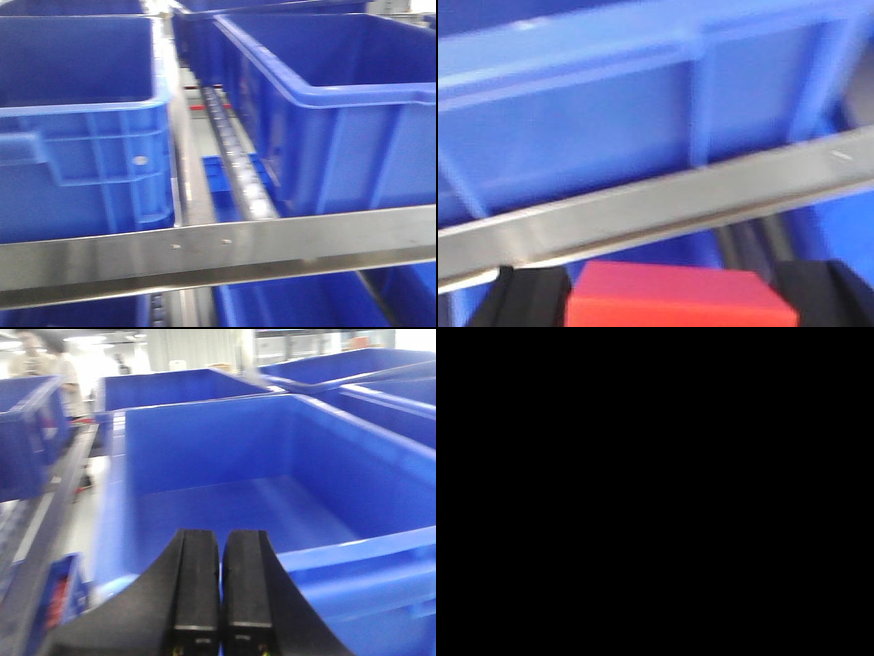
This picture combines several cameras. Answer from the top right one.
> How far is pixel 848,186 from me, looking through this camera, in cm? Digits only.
44.0
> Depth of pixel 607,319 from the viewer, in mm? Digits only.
86
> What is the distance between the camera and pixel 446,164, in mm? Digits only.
318
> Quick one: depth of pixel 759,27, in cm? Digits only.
28.0
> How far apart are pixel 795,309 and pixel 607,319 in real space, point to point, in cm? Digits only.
2.8
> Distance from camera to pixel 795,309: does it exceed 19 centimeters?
no
